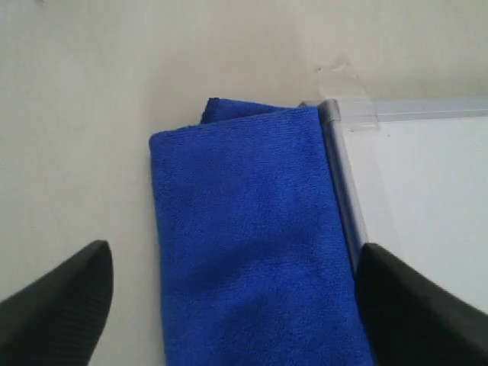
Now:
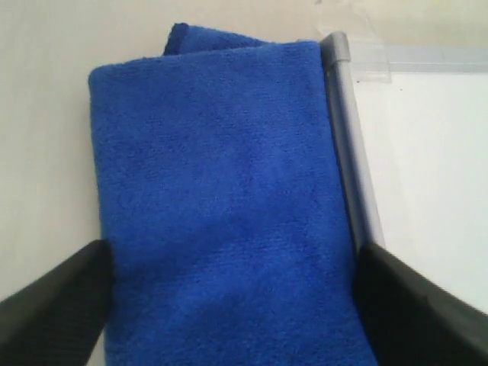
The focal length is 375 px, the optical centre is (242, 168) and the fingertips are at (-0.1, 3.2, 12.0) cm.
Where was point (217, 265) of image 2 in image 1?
[246, 276]
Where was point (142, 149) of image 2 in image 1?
[189, 192]
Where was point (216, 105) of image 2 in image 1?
[241, 158]
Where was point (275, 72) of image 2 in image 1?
[284, 131]
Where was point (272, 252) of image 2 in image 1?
[287, 267]
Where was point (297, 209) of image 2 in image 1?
[305, 233]
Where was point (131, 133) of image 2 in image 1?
[181, 180]
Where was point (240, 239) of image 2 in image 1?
[262, 257]
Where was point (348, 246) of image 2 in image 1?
[345, 262]
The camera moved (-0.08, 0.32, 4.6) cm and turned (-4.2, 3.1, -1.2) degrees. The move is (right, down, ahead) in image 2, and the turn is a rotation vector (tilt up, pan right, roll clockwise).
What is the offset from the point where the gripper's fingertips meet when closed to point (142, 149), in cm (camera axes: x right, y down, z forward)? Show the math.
In image 1: (189, 192)
Lens distortion: small
Corrected for the turn = (189, 192) rotated by (4.2, -3.1, 1.2) degrees = (168, 163)
Parallax in x = 168 - 142 = 26 px
Pixels from centre = 168 - 242 = -74 px
Depth = (focal length × move right - pixels from centre × move ahead) / parallax = (375 × (-0.08) - (-74) × 4.6) / 26 = (-30 - (-340.4)) / 26 = 310.4 / 26 = 11.9 cm
Right of the camera = (x - centre x) × depth / focal length = (142 - 242) × 11.9 / 375 = -3.2 cm
Down from the camera = (y - centre y) × depth / focal length = (149 - 168) × 11.9 / 375 = -0.6 cm
Offset = (right, down, depth) - fingertips = (-3.2, -0.6, 11.9) - (-0.1, 3.2, 12.0) = (-3.1, -3.8, -0.1) cm
Would closing now pinch that exact spot? no
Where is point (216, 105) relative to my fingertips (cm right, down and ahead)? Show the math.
In image 1: (241, 158)
Lens distortion: small
Corrected for the turn = (241, 158) rotated by (4.2, -3.1, 1.2) degrees = (221, 130)
Parallax in y = 130 - 105 = 25 px
Pixels from centre = 130 - 168 = -38 px
Depth = (focal length × move down - pixels from centre × move ahead) / parallax = (375 × 0.32 - (-38) × 4.6) / 25 = (120 - (-174.8)) / 25 = 294.8 / 25 = 11.8 cm
Right of the camera = (x - centre x) × depth / focal length = (216 - 242) × 11.8 / 375 = -0.8 cm
Down from the camera = (y - centre y) × depth / focal length = (105 - 168) × 11.8 / 375 = -2.0 cm
Offset = (right, down, depth) - fingertips = (-0.8, -2.0, 11.8) - (-0.1, 3.2, 12.0) = (-0.7, -5.2, -0.2) cm
Would closing now pinch that exact spot? no
